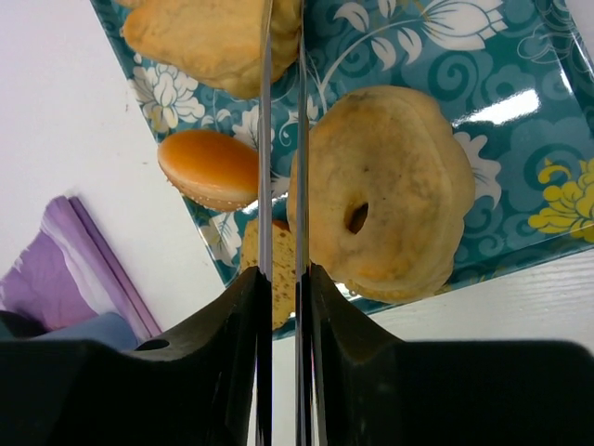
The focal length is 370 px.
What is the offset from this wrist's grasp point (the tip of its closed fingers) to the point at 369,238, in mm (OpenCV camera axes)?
(41, -13, 37)

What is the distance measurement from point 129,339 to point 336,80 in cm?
31.4

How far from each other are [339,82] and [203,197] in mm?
114

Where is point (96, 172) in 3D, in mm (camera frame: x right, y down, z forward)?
(-195, -51, 351)

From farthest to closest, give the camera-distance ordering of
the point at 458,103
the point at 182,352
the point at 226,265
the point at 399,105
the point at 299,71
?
1. the point at 226,265
2. the point at 299,71
3. the point at 458,103
4. the point at 399,105
5. the point at 182,352

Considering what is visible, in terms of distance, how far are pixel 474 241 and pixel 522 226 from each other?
27 millimetres

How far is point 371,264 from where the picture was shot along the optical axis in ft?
0.610

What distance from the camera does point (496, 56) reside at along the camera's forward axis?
0.638 feet

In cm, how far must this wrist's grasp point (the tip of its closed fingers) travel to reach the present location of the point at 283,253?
9.5

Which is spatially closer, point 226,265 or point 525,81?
point 525,81

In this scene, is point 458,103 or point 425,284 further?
point 458,103

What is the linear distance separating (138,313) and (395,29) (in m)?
0.327

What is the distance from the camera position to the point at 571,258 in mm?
203

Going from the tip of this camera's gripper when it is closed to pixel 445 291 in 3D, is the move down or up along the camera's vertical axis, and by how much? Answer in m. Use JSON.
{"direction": "down", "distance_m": 0.020}

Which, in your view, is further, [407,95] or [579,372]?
[407,95]

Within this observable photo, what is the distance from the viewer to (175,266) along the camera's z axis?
1.099ft

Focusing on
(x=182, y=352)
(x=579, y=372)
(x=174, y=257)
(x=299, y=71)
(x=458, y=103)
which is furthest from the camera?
(x=174, y=257)

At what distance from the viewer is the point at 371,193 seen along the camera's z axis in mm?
184

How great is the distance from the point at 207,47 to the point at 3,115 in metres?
0.324

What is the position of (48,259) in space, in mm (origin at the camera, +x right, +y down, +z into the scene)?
(-279, 38, 404)

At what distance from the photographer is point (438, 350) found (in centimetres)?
3.3

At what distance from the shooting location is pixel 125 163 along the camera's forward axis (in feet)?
1.092

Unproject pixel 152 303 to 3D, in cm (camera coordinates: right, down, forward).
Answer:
(-14.4, 7.6, 35.9)

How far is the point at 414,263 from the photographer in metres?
0.171

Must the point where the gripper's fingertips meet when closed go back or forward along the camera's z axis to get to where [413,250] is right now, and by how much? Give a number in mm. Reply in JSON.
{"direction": "forward", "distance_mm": 21}

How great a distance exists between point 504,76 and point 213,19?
162 mm

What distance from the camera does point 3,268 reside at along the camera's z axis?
17.93 inches
